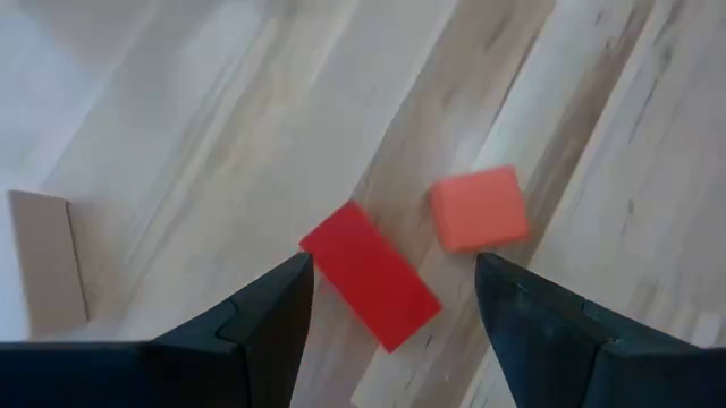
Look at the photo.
Which way would you flick the orange cube at (479,209), left or right from the camera's view, to shrink its gap to the red block at (369,275)?
A: right
B: left
B
If the image were rotated 90 degrees clockwise, would the orange cube at (479,209) be above or below the red block at (369,275)?
A: above
B: below
B
